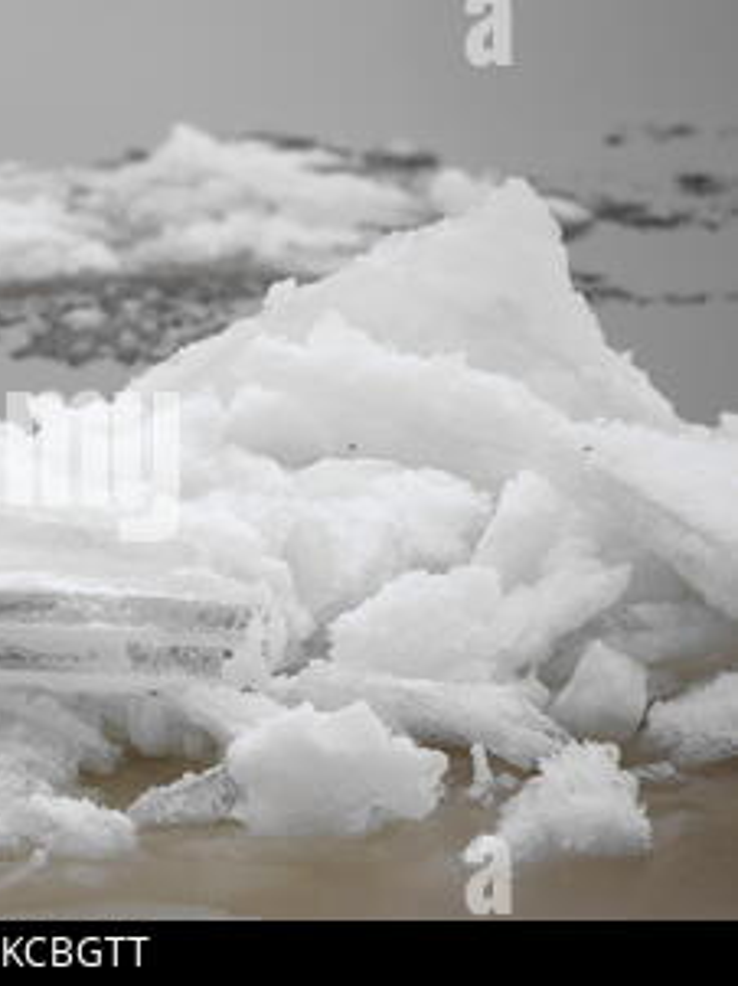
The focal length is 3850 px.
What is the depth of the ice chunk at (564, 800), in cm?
343.4
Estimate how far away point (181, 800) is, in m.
3.492
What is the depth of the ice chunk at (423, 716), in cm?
365.1
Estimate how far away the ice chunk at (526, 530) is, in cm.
385.9
